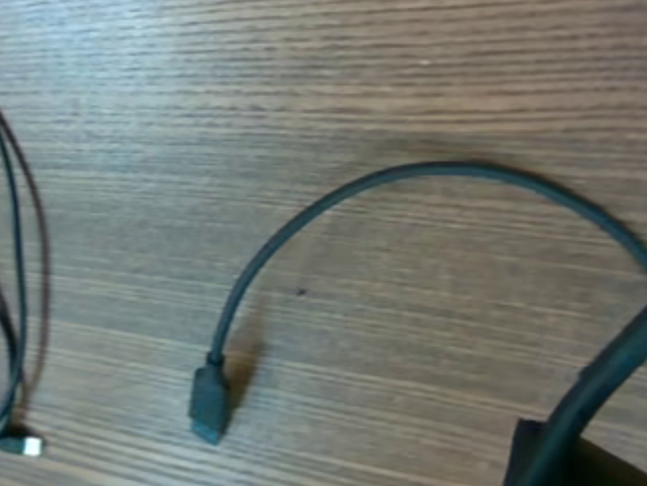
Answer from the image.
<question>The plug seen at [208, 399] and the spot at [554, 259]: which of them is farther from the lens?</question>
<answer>the plug seen at [208, 399]</answer>
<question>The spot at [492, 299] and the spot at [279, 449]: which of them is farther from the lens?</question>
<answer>the spot at [279, 449]</answer>
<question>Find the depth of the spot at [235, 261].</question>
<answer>about 0.231 m</answer>
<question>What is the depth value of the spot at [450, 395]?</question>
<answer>about 0.224 m</answer>
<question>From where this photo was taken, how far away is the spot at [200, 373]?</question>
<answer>about 0.241 m</answer>
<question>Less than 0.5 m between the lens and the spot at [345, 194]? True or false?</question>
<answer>true</answer>
